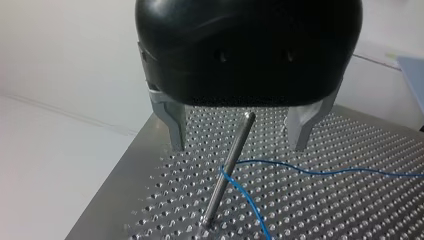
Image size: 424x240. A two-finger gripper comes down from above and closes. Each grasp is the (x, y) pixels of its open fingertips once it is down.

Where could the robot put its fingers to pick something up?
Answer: [[230, 132], [247, 146]]

